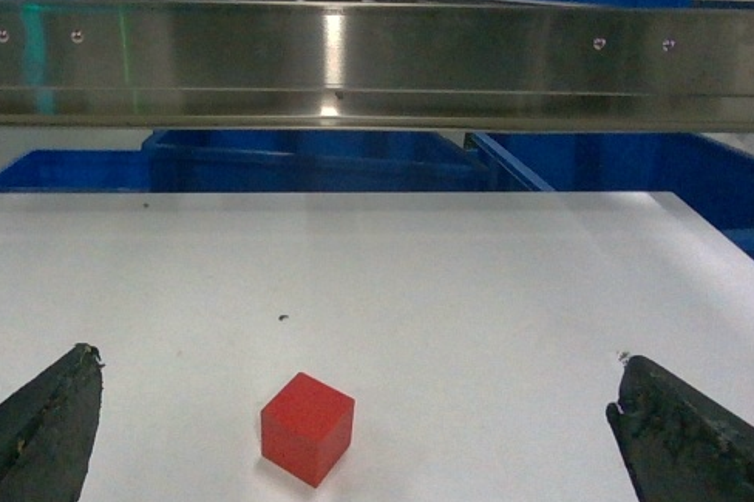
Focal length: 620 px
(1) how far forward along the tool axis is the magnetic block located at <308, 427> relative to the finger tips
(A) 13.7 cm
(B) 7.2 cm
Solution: (A) 13.7 cm
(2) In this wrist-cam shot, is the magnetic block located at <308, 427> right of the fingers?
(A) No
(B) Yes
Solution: (A) No
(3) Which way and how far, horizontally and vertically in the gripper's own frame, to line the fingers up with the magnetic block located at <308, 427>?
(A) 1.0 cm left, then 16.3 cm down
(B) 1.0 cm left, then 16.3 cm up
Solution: (A) 1.0 cm left, then 16.3 cm down
